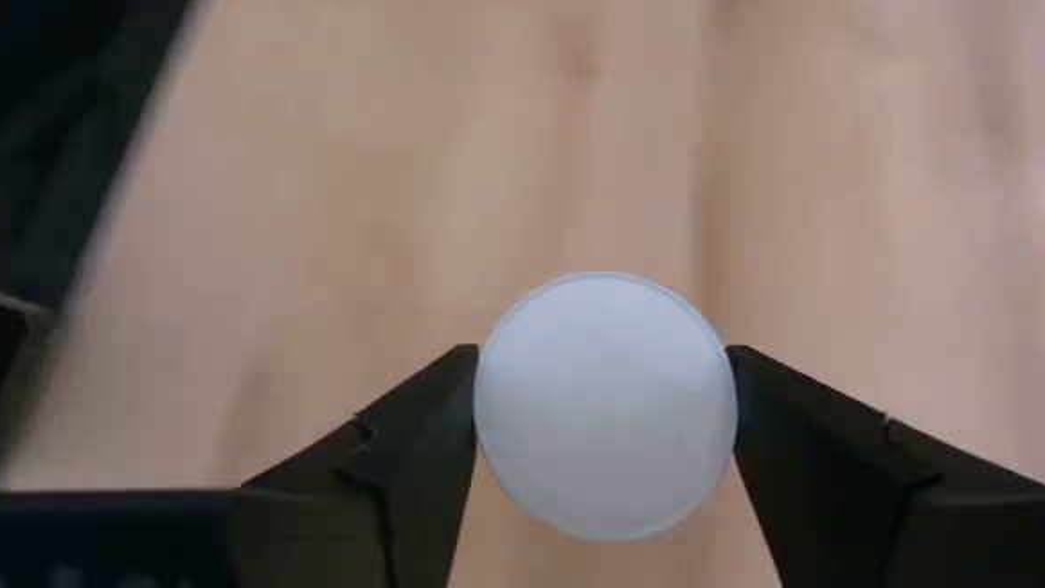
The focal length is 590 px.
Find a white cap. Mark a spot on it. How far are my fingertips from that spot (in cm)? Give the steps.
Where the fingertips would meet: at (612, 366), depth ≈ 10.9 cm
White cap: at (603, 383), depth ≈ 9.8 cm
Ahead = object depth − fingertip depth = 9.8 − 10.9 = -1.1 cm
Right of the fingertips ≈ -0.3 cm
Down from the fingertips ≈ 0.1 cm
Straight-line distance = √(ahead² + right² + down²) = √((-1.1)² + (-0.3)² + 0.1²) = 1.1 cm
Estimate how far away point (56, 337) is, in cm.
17.3
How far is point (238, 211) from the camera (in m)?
0.195
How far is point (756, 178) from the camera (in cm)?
22.4
